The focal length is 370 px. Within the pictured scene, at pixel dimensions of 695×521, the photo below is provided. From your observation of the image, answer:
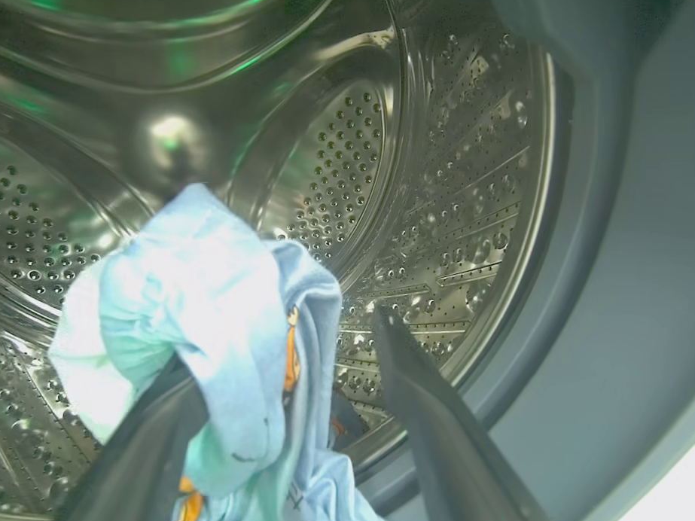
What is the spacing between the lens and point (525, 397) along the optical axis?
0.556 ft

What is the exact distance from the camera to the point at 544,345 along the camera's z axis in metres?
0.162

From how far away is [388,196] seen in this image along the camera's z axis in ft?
1.376

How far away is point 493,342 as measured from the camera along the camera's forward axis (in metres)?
0.184

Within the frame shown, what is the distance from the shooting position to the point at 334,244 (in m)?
0.422

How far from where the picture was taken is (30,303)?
1.134ft

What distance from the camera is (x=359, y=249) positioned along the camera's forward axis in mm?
428

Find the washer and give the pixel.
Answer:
(16, 201)

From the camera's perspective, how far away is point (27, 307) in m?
0.343
